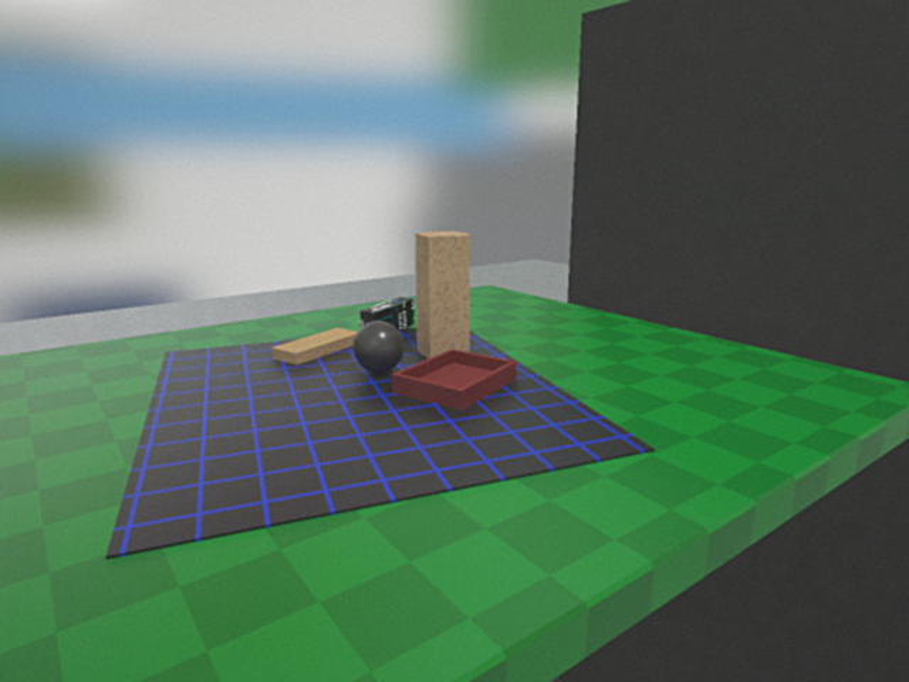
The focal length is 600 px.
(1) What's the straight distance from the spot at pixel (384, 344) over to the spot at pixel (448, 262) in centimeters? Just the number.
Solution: 9
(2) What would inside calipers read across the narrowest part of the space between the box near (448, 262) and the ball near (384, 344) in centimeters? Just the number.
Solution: 3
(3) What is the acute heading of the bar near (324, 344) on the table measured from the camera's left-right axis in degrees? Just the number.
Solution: 56
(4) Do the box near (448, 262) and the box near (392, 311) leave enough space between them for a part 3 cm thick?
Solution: yes
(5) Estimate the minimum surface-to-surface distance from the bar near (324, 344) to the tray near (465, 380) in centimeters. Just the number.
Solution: 11
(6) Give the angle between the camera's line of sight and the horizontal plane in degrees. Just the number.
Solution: 16
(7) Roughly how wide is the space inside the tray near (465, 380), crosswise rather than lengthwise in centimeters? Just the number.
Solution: 6
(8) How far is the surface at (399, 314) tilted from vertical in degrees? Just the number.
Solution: 0
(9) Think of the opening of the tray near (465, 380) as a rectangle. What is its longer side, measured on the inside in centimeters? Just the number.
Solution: 7
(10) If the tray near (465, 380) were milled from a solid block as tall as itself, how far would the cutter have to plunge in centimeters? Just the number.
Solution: 1
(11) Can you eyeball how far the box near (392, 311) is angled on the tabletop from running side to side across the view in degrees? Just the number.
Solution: 62
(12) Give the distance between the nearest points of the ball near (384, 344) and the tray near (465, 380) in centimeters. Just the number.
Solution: 2
